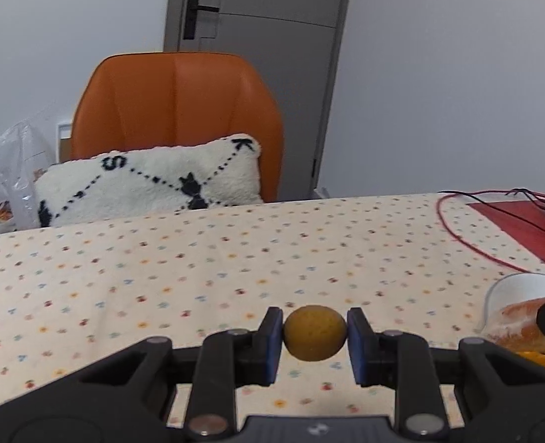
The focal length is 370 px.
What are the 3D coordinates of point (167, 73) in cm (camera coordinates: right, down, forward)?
(-24.8, -33.8, 78.1)

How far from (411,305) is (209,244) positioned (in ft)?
0.691

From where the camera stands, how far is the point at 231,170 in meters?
0.768

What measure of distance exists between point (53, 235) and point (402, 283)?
1.255ft

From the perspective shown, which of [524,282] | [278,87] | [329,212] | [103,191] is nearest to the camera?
[524,282]

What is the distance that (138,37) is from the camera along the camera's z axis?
4.739 feet

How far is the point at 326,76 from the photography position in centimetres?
183.4

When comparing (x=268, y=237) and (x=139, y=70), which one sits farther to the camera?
(x=139, y=70)

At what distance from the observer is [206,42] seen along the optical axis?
1.554 m

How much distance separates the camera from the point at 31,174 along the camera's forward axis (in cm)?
130.2

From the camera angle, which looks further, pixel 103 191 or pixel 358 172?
pixel 358 172

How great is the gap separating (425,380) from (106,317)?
268mm

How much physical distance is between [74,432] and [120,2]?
1.751 metres

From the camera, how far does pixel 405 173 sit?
140.5 centimetres

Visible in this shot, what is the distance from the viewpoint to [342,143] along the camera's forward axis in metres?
1.838

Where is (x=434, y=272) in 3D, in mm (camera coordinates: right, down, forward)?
(175, 56, 372)

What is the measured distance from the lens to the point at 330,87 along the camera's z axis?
1872 mm

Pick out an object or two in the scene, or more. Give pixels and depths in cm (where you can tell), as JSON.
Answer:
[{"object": "dotted tablecloth", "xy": [173, 275], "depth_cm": 33.3}, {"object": "red mat", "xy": [521, 231], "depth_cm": 49.1}, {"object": "plate", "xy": [515, 285], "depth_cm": 29.9}, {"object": "orange chair", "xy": [178, 106], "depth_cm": 80.8}, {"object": "red cable", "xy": [473, 247]}, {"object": "white patterned pillow", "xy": [148, 185], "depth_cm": 67.3}]
